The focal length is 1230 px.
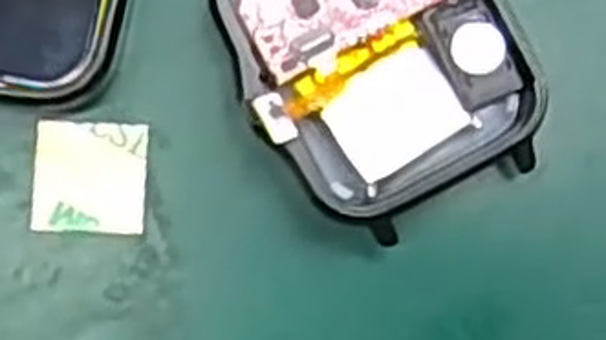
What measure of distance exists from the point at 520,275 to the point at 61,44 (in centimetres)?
7.3

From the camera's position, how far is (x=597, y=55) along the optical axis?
181 mm

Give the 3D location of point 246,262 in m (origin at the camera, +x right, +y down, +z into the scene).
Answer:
(-0.008, 0.013, 0.177)

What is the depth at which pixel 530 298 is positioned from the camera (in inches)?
7.07

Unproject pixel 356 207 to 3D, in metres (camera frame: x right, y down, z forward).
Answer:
(0.007, 0.005, 0.171)

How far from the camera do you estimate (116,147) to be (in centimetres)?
17.7

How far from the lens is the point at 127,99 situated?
0.583 feet

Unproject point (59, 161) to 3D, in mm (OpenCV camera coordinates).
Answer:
(-34, -1, 176)

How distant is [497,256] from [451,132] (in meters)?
0.02

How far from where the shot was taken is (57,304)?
0.17 meters

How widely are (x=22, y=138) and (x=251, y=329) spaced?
0.138ft

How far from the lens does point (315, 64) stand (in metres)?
0.17

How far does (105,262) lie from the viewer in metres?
0.17

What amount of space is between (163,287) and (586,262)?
0.203 feet

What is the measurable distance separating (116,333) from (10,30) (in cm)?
4.4

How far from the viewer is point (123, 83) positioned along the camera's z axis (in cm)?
17.8

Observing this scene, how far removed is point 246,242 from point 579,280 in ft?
0.16

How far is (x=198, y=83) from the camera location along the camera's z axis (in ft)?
0.58
